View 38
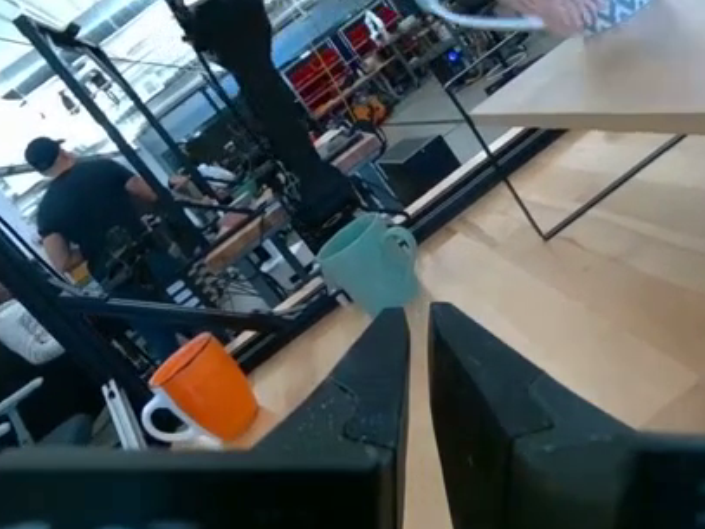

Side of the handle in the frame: left.
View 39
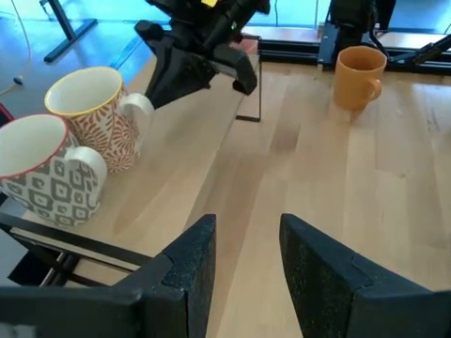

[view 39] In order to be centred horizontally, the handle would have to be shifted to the right.
